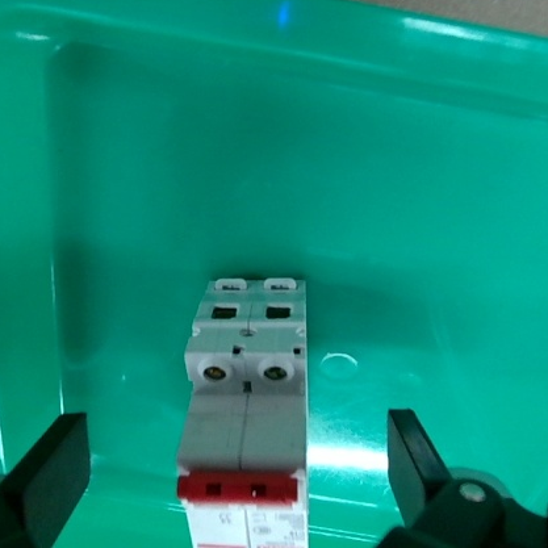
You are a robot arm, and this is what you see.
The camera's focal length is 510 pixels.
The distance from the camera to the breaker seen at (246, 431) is 13.8 cm.
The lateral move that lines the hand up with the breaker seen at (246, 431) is 0.4 cm right.
